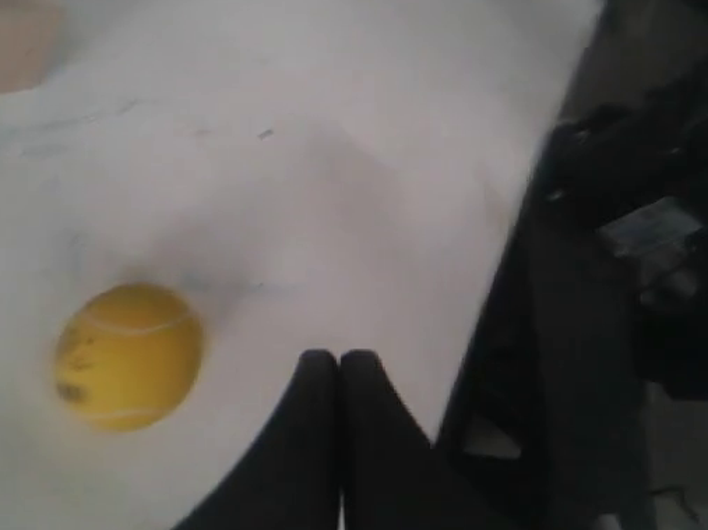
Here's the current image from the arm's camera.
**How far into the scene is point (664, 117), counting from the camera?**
about 18.7 inches

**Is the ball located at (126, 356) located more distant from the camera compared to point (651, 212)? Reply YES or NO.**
NO

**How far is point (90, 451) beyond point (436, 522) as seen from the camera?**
about 8.7 inches

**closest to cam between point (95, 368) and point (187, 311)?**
point (95, 368)

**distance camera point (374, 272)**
about 16.4 inches

